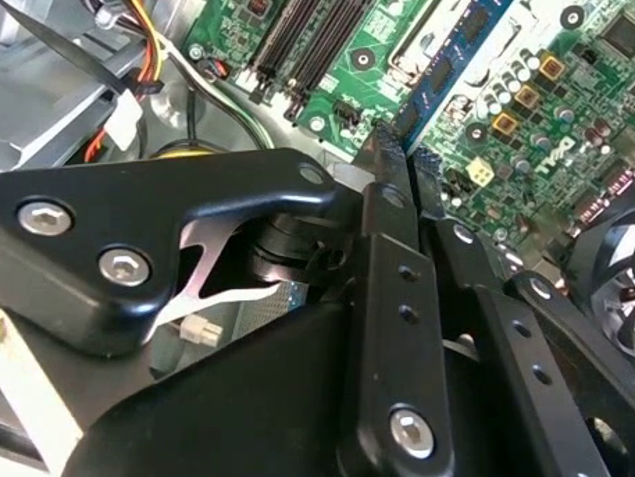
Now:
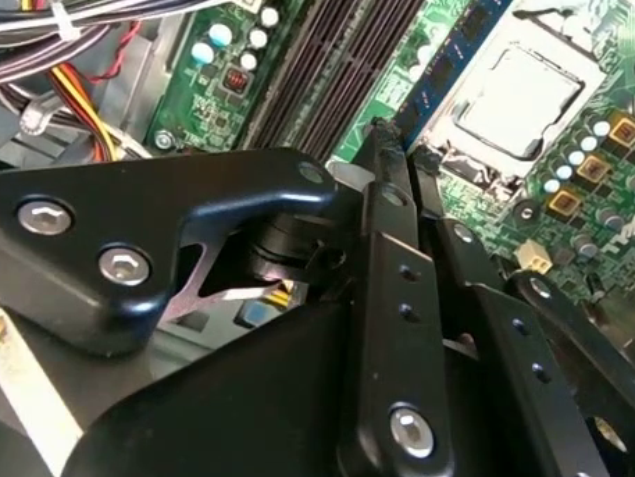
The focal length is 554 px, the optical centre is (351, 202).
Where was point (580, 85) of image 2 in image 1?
[518, 28]
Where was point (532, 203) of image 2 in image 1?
[481, 126]
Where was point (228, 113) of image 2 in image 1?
[248, 33]
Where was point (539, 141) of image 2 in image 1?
[487, 71]
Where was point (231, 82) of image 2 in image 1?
[254, 6]
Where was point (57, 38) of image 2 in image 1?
out of view
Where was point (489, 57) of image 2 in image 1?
[450, 1]
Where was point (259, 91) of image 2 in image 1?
[274, 16]
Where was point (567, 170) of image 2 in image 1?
[507, 96]
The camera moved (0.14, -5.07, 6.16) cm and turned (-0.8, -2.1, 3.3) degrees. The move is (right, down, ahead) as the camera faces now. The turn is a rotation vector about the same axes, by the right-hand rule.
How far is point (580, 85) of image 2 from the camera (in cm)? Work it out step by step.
Same point in image 1: (518, 28)
Lens distortion: small
Corrected for the turn = (518, 28) rotated by (0.8, 2.1, -3.3) degrees = (530, 7)
Disparity in y = 7 - 85 = -78 px
Pixels from centre = 7 - 202 = -195 px
Depth = (focal length × move down - pixels from centre × move ahead) / disparity = (554 × (-5.07) - (-195) × 6.16) / (-78) = (-2808.78 - (-1201.2)) / (-78) = -1607.58 / (-78) = 20.6 cm
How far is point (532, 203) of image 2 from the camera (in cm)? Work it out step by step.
Same point in image 1: (481, 126)
Lens distortion: small
Corrected for the turn = (481, 126) rotated by (0.8, 2.1, -3.3) degrees = (498, 109)
Disparity in y = 109 - 203 = -94 px
Pixels from centre = 109 - 202 = -93 px
Depth = (focal length × move down - pixels from centre × move ahead) / disparity = (554 × (-5.07) - (-93) × 6.16) / (-94) = (-2808.78 - (-572.88)) / (-94) = -2235.9 / (-94) = 23.8 cm
